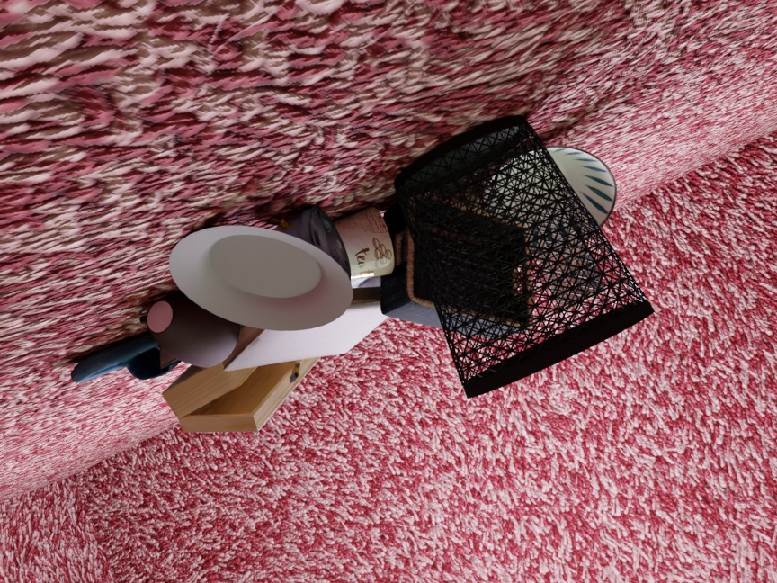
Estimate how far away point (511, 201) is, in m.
1.065
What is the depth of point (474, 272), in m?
0.993
